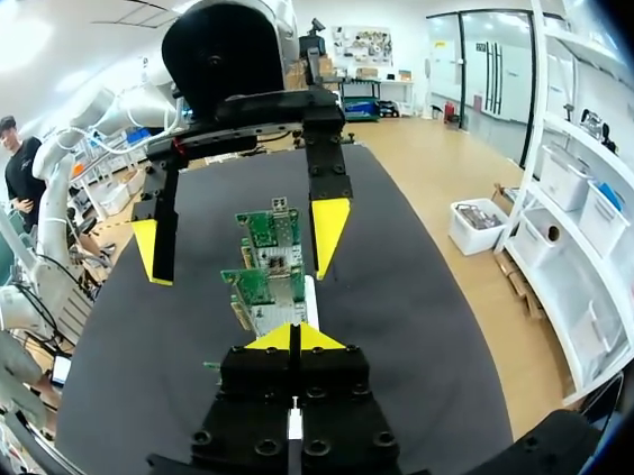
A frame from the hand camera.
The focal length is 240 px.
**Give an estimate of the distance between the spot at pixel column 383, row 387 and the spot at pixel column 215, row 346. Give it in millimetres. A rough figure will do. Format: JSON**
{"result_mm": 218}

**Compute the depth of the spot at pixel column 132, row 328 in camera coordinates. Give it in millimetres. A rough figure will do. Format: JSON**
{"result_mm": 289}

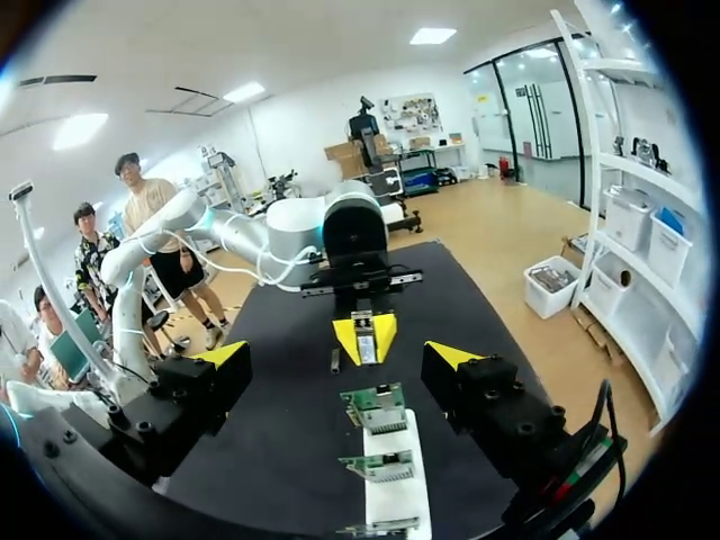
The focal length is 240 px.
**Give an estimate of the distance between the spot at pixel column 392, row 282 and the spot at pixel column 374, row 402. Give it in millimetres. A rough figure will do. Format: JSON**
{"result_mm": 136}

**Compute the depth of the spot at pixel column 396, row 279 in camera coordinates. Give it in millimetres. A rough figure will do. Format: JSON**
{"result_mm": 252}

